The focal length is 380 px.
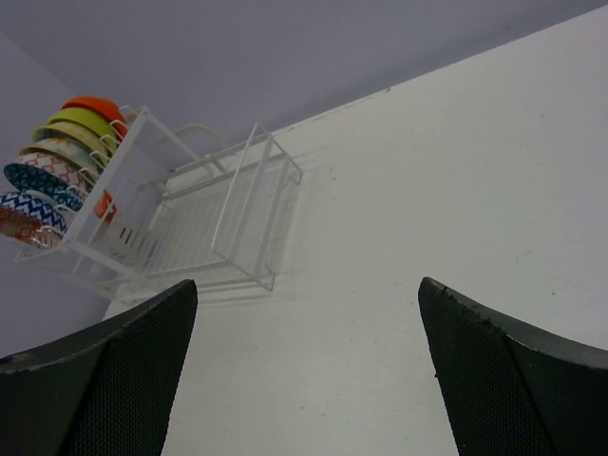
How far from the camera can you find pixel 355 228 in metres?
0.569

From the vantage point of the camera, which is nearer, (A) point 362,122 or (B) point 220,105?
(A) point 362,122

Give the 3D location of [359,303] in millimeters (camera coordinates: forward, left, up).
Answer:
(495, -64, -92)

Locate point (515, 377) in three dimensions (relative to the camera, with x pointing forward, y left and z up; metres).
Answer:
(0.080, -0.044, -0.031)

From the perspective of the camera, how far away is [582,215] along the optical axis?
40.1cm

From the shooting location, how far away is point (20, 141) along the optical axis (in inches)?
31.17

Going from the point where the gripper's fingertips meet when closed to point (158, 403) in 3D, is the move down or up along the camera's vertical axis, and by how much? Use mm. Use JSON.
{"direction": "down", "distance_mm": 33}

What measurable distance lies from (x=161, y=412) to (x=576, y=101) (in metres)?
0.582

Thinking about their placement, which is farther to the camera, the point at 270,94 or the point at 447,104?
the point at 270,94

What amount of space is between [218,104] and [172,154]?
0.261 metres

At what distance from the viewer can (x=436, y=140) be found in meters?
0.577

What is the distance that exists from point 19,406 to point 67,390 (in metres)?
0.012

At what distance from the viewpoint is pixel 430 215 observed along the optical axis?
50.8cm

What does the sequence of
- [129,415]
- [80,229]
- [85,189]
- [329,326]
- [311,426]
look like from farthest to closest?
[85,189] > [80,229] > [329,326] > [311,426] > [129,415]

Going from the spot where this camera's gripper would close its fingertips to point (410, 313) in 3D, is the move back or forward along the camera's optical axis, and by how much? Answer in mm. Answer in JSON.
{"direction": "forward", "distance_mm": 298}

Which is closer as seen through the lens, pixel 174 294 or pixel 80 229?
pixel 174 294

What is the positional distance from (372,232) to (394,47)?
0.372 meters

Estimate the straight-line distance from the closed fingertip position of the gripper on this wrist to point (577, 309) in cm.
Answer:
33.7

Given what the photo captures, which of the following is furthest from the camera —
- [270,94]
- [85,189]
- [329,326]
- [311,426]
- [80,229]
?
[270,94]

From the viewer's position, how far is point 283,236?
65.1cm

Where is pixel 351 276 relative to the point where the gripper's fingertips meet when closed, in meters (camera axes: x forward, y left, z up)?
(0.378, -0.057, -0.042)

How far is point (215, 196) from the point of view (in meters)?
0.854

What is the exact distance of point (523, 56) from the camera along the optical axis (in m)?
0.572

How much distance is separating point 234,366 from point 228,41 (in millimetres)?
601

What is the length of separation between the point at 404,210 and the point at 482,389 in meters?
0.457

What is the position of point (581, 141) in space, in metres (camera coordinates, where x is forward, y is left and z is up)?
(0.447, -0.327, 0.113)

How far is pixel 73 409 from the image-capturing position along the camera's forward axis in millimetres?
71
